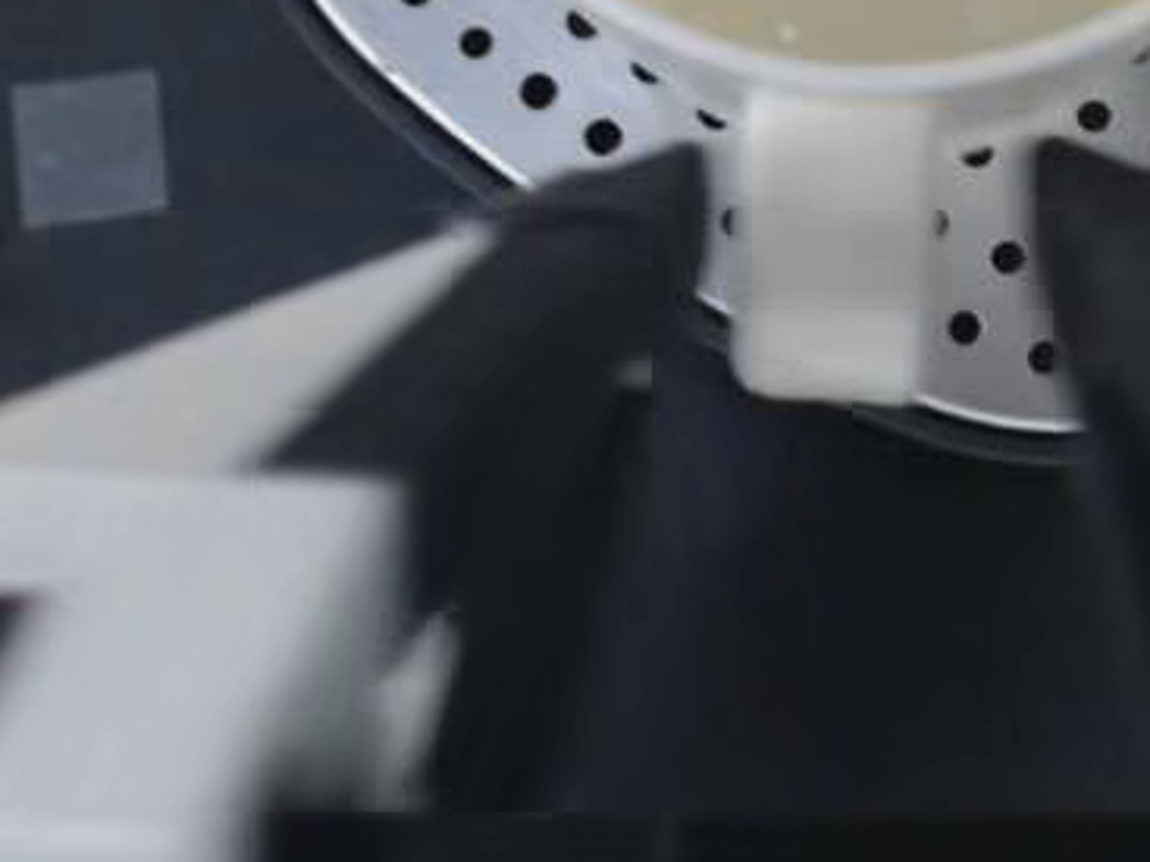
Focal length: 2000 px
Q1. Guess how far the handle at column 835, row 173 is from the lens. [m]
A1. 0.139

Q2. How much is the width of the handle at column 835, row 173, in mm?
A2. 14

